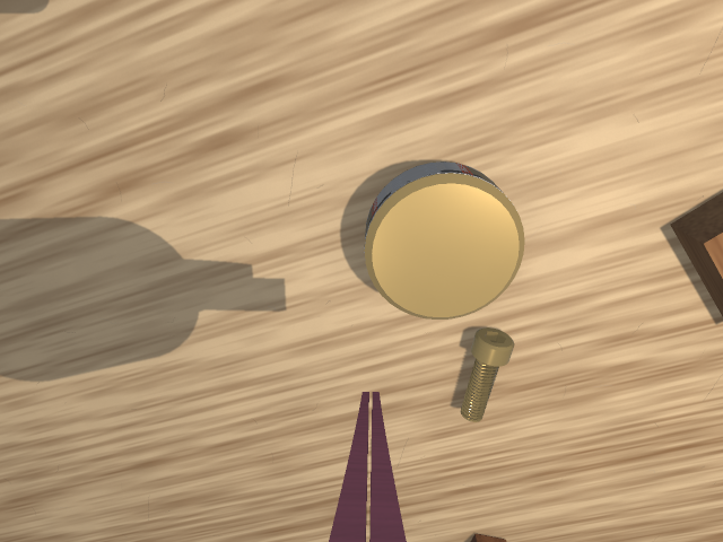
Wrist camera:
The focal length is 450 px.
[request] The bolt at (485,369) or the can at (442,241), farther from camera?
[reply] bolt
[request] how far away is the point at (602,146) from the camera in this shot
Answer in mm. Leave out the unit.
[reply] 244
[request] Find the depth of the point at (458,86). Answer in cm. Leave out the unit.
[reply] 23.2
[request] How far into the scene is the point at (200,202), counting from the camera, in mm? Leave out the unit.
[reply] 263
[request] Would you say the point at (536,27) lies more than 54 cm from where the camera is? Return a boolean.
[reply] false
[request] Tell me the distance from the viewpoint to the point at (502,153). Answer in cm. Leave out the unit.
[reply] 24.6
